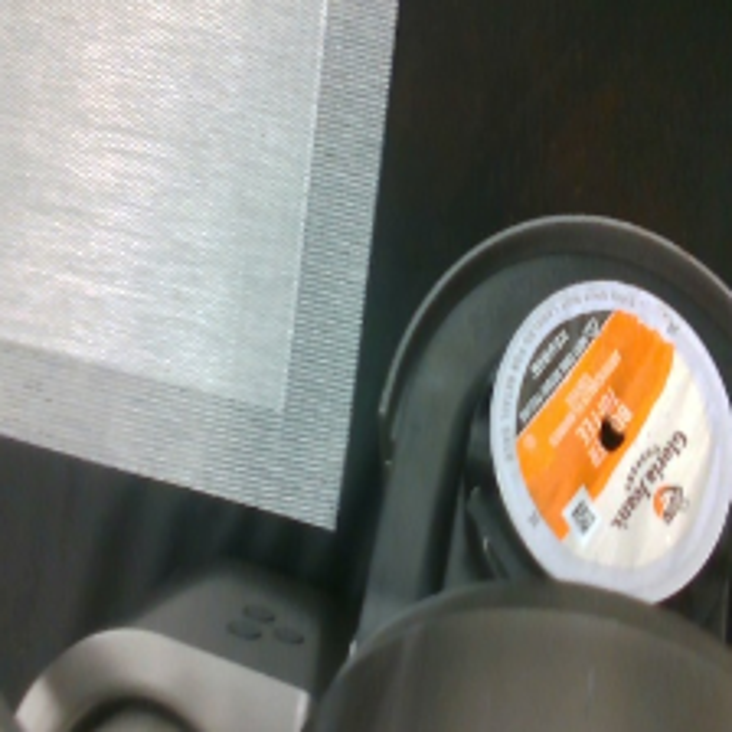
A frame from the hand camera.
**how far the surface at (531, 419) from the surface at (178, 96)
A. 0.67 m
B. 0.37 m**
B. 0.37 m

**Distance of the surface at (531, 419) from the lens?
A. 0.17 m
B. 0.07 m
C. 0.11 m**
A. 0.17 m

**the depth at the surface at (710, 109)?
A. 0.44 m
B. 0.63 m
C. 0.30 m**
A. 0.44 m

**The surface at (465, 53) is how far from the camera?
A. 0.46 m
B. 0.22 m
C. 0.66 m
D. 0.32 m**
A. 0.46 m

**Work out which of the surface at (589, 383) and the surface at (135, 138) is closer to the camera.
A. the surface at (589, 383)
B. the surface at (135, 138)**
A. the surface at (589, 383)

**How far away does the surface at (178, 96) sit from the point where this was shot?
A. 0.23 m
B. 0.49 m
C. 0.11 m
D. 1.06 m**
B. 0.49 m

